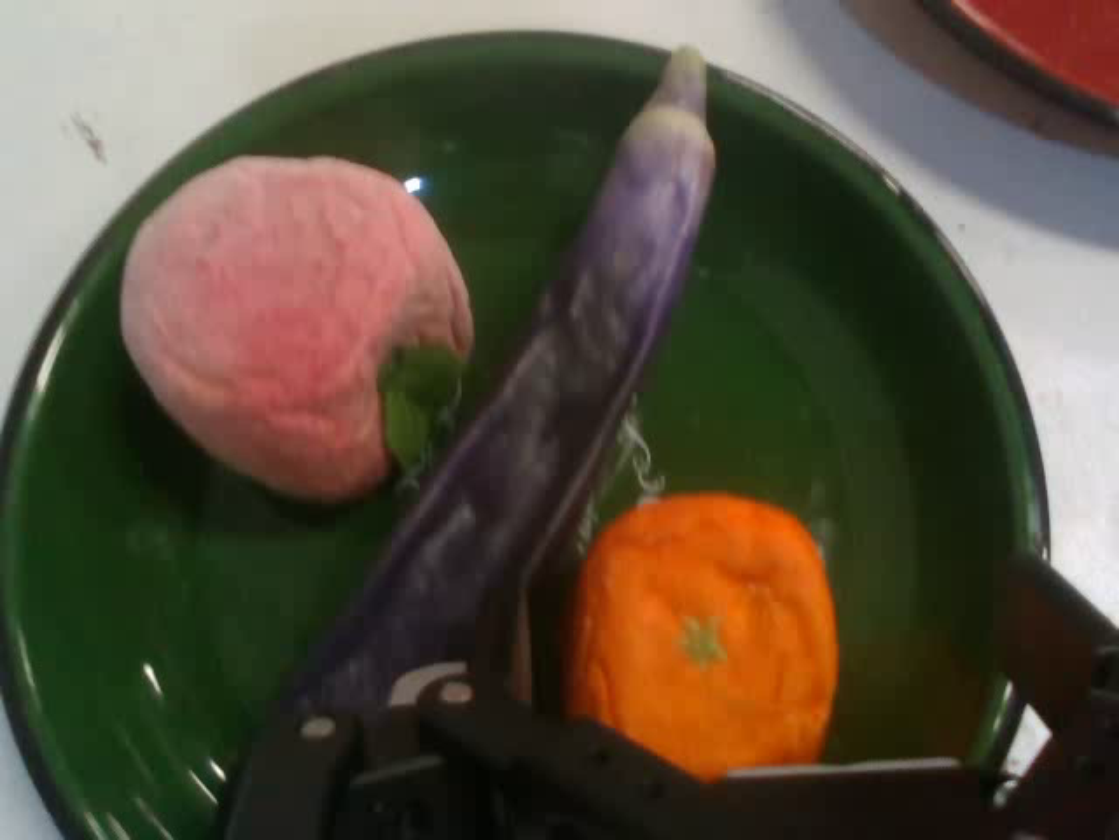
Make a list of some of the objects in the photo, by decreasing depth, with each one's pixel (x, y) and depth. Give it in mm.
- green plate: [827, 356], 255 mm
- purple eggplant: [514, 487], 211 mm
- pink peach: [263, 303], 202 mm

